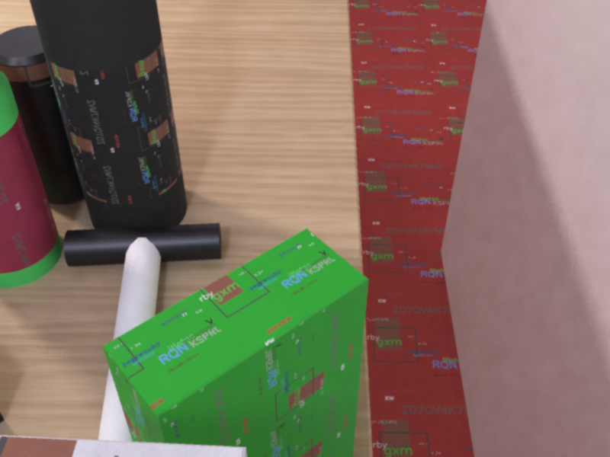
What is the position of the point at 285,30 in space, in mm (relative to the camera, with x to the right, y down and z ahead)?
(-21, -215, 790)

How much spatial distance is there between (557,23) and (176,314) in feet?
2.096

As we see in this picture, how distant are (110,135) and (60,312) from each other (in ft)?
0.420

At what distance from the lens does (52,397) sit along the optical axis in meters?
0.455

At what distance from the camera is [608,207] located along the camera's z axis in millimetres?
636

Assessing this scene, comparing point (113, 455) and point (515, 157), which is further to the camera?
point (515, 157)

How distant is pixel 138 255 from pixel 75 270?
59 mm

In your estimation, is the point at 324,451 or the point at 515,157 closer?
the point at 324,451

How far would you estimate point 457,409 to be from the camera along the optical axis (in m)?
1.211

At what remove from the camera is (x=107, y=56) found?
445mm

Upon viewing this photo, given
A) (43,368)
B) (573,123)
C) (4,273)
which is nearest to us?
(43,368)

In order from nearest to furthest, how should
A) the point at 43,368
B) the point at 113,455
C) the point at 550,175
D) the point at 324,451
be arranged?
the point at 113,455 < the point at 324,451 < the point at 43,368 < the point at 550,175

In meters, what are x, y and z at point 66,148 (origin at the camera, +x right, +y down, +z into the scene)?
(-0.179, -0.060, 0.547)

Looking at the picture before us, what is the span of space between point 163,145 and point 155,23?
87mm

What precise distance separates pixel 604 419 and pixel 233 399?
47.1 centimetres

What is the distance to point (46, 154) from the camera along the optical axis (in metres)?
0.545

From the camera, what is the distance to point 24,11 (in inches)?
32.42

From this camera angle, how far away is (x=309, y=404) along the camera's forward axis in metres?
0.329

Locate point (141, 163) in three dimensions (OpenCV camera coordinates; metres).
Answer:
(-0.114, -0.045, 0.506)

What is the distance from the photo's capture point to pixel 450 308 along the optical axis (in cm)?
136.8

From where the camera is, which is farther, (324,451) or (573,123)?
(573,123)

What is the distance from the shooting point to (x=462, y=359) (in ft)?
4.101

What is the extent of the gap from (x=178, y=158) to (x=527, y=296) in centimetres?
51.0
